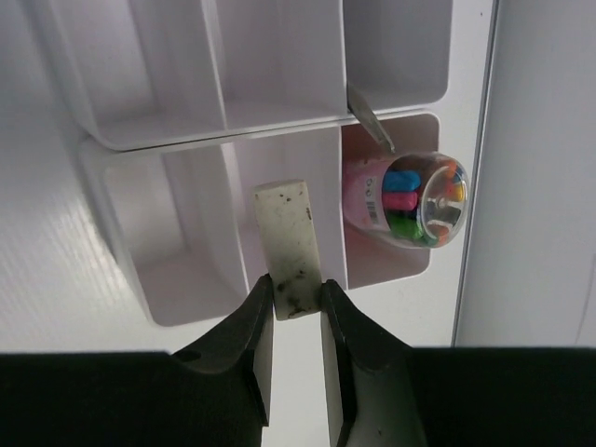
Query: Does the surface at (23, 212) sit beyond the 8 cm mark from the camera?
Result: yes
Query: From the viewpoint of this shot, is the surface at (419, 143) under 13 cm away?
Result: no
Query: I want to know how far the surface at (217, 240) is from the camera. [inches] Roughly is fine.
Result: The surface at (217, 240) sits about 8 in away.
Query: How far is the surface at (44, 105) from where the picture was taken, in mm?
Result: About 187 mm.
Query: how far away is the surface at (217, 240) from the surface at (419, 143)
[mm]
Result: roughly 120 mm
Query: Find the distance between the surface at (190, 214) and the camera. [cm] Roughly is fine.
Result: It's about 23 cm away.
